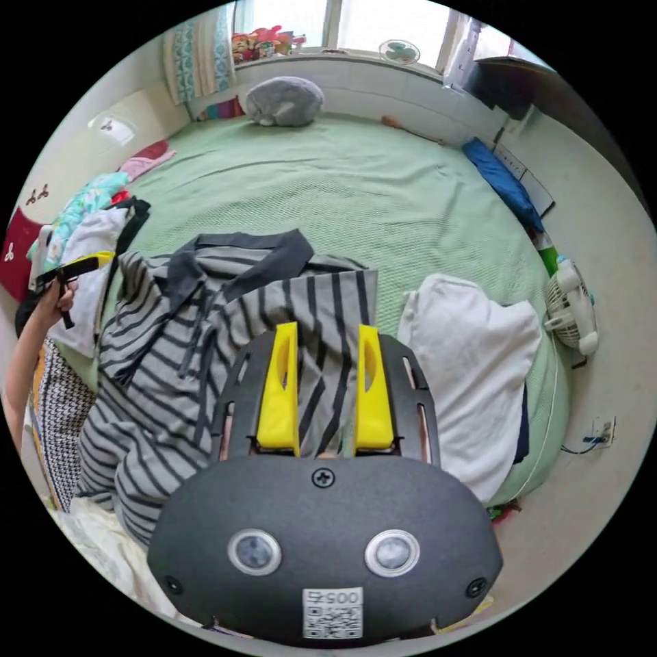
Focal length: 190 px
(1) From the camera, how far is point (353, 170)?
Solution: 0.398 metres
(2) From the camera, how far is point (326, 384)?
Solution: 0.223 metres
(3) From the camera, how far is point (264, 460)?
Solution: 0.047 metres
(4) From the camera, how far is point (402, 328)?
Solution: 0.245 metres
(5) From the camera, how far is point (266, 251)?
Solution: 0.284 metres
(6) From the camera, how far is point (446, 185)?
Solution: 0.423 metres
